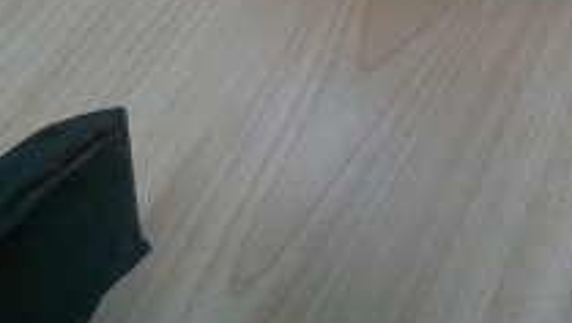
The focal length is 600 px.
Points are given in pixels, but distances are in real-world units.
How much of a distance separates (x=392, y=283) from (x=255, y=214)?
0.033 metres

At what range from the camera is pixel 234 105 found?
14.8 centimetres

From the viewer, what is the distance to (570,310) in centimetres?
10.6

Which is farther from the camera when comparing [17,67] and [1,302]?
[17,67]

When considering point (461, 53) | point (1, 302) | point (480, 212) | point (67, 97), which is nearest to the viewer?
point (1, 302)

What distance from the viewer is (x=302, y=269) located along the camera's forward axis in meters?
0.123

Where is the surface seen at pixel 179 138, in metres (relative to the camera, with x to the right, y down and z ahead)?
(-0.025, -0.006, 0.147)

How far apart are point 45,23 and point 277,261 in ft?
0.347

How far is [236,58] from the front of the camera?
156mm

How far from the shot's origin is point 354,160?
0.435ft

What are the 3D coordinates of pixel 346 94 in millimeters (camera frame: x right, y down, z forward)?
(15, -16, 142)

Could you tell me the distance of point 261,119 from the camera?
144 millimetres

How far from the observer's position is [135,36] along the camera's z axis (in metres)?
0.168

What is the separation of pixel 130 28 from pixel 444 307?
11.4cm

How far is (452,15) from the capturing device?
14.7 centimetres

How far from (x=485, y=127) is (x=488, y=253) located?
0.097 ft

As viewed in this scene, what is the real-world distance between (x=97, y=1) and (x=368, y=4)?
0.266 ft

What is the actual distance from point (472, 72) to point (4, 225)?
0.345 ft

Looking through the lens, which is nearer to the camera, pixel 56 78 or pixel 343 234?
pixel 343 234

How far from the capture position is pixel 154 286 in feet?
0.426

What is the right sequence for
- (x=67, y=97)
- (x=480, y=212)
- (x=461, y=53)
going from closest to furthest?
(x=480, y=212)
(x=461, y=53)
(x=67, y=97)

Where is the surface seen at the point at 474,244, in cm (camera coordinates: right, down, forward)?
(3.8, 1.7, 11.7)

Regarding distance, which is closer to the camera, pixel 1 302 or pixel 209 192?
pixel 1 302
